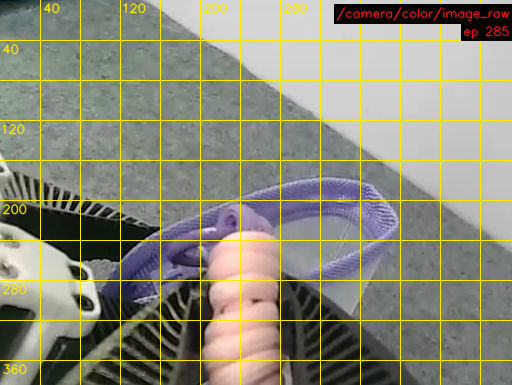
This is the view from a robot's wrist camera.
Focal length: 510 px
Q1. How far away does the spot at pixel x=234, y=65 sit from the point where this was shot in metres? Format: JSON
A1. {"result_m": 0.558}

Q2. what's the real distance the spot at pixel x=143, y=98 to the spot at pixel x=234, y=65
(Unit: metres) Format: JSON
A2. {"result_m": 0.115}

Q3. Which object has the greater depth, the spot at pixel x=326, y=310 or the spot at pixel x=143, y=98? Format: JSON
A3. {"result": "spot at pixel x=143, y=98"}

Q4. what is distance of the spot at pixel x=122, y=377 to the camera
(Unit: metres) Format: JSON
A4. {"result_m": 0.090}

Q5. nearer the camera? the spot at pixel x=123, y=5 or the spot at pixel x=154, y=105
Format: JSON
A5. {"result": "spot at pixel x=154, y=105"}

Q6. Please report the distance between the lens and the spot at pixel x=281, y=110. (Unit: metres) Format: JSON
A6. {"result_m": 0.532}

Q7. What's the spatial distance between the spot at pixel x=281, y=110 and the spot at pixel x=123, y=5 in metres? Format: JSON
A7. {"result_m": 0.215}

